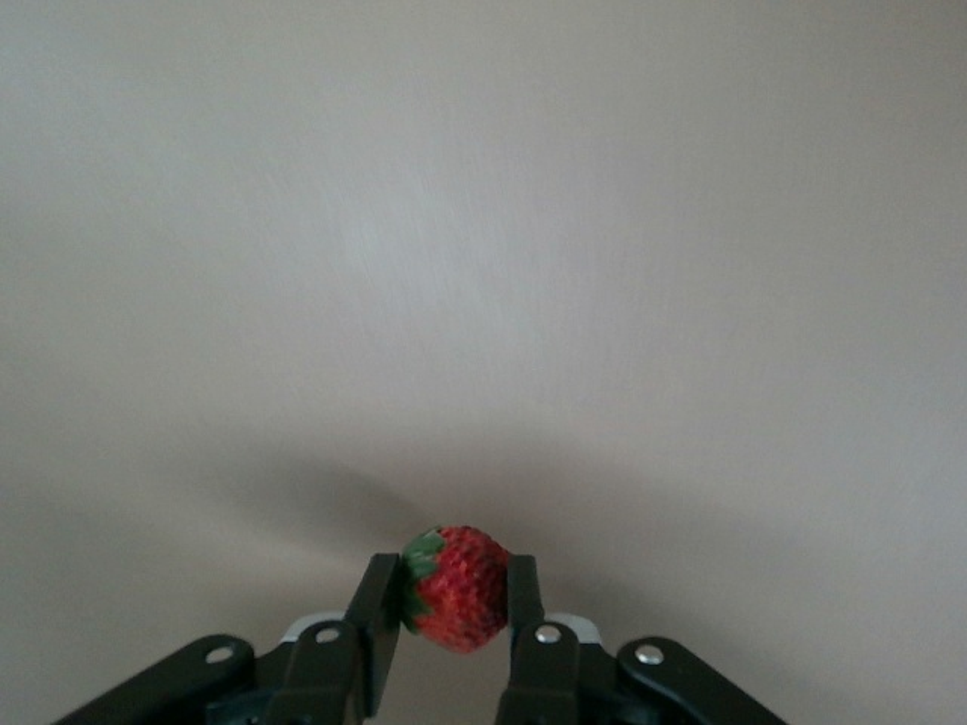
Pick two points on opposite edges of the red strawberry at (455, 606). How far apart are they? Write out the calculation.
True span ≈ 3.1 cm
Endpoints: (455, 527), (455, 650)
Apparent span = 650 - 527 = 123 px
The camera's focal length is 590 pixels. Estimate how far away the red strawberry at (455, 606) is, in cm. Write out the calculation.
Distance = focal length · true span / apparent span = 590 · 3.1 / 123 = 14.9 cm
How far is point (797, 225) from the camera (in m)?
0.21
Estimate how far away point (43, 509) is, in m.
0.21
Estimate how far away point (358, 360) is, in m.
0.21
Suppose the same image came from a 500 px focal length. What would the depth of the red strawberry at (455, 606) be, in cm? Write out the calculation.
Distance = focal length · true span / apparent span = 500 · 3.1 / 123 = 12.6 cm
